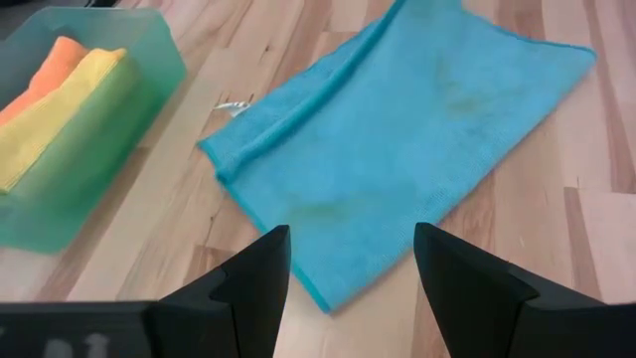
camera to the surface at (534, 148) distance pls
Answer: 245 mm
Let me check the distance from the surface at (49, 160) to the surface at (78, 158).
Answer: 23 mm
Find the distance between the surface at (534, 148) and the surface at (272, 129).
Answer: 216 mm
